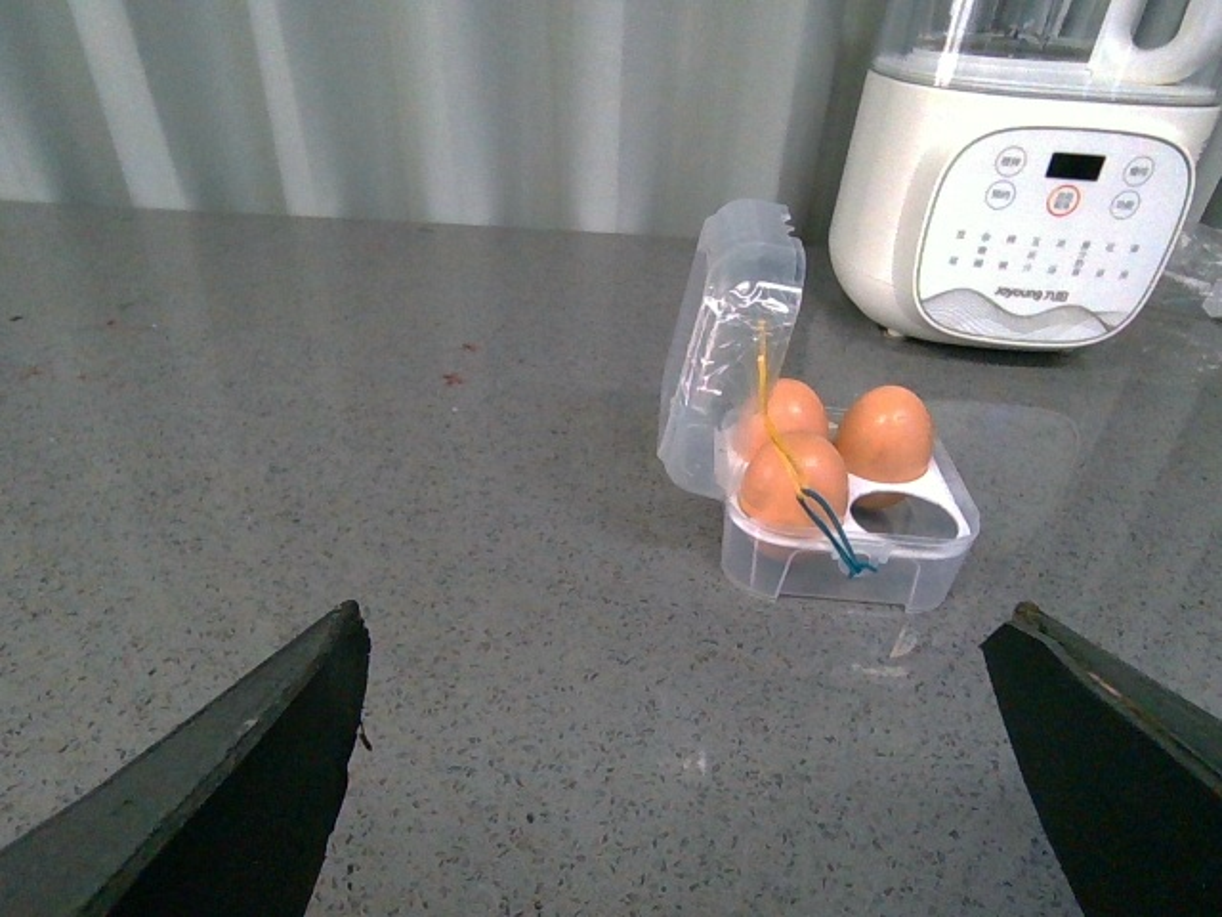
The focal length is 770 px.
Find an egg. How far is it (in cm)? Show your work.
Location: (884, 438)
Endpoints: (865, 395), (908, 481)
Apparent span = sqrt((908 - 865)^2 + (481 - 395)^2) = 96 px
Actual span: about 4.2 cm
Depth = focal length * actual span / apparent span = 770 * 4.2 / 96 = 33.7 cm
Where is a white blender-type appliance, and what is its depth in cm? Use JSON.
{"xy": [1028, 142], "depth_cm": 44.6}
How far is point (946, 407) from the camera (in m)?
0.470
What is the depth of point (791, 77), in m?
0.680
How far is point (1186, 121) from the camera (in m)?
0.443
